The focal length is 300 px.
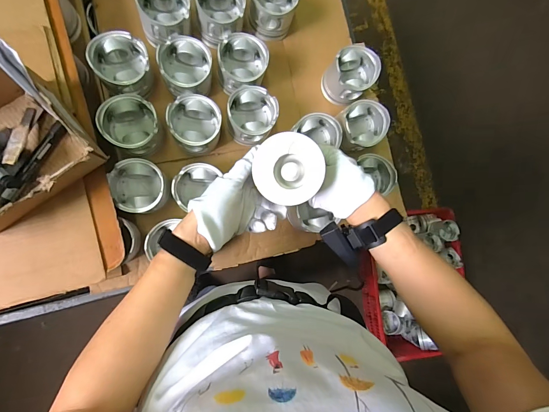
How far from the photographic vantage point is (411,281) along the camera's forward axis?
369mm

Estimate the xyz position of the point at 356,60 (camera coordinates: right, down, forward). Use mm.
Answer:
(171, -304, 622)

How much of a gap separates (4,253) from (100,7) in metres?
0.485

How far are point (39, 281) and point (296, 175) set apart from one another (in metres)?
0.414

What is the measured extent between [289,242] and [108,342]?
0.388 meters

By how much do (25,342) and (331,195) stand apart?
4.473ft

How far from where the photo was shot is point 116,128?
54.2cm

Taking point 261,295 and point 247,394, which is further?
point 261,295

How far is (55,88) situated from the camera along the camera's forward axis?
0.456 m

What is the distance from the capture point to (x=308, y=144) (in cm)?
37.5

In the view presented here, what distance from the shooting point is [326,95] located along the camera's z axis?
0.648 meters

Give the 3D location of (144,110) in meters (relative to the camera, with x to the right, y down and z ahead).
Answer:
(-0.240, -0.176, 0.549)

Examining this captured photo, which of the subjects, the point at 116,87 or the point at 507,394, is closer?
the point at 507,394

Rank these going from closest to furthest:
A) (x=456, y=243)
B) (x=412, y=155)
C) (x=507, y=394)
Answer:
(x=507, y=394)
(x=456, y=243)
(x=412, y=155)

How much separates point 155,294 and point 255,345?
13.1cm

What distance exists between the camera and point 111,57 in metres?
0.531

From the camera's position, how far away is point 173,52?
558 millimetres

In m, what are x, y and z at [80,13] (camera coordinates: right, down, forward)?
(-0.368, -0.365, 0.563)

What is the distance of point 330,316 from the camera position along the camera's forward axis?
0.370 m

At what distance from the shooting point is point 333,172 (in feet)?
1.365

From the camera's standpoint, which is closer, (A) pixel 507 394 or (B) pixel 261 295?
(A) pixel 507 394

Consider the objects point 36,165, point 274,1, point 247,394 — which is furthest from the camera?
point 274,1

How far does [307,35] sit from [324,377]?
2.226ft
